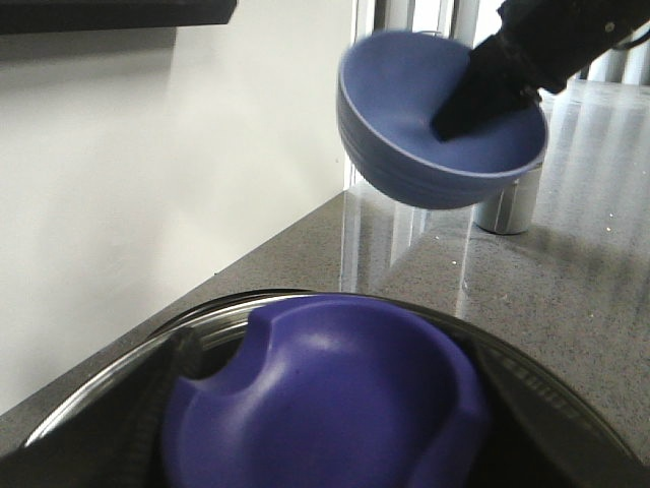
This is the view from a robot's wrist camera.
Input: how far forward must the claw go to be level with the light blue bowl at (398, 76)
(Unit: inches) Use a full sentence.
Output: The light blue bowl at (398, 76) lies ahead of the gripper tips, along the gripper axis, by 12.2 in.
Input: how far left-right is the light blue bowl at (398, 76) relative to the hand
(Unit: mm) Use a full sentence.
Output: The lateral move that lines the hand up with the light blue bowl at (398, 76) is 62 mm right.
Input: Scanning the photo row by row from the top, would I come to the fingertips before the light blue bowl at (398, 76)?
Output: No.
